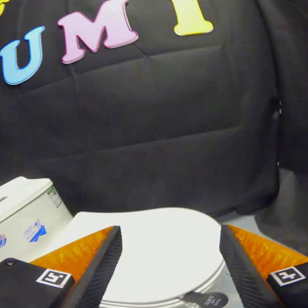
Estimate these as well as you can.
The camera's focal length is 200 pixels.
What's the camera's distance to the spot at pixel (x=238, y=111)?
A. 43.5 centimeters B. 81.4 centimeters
B
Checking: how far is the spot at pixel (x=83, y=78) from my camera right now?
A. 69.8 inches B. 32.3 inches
B
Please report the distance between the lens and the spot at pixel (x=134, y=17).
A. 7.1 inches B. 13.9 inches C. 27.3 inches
C
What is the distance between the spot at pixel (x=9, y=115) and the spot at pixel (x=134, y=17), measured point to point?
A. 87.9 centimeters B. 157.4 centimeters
A
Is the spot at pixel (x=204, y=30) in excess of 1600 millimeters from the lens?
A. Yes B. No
B
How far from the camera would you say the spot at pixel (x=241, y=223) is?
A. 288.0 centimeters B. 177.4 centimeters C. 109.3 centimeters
C
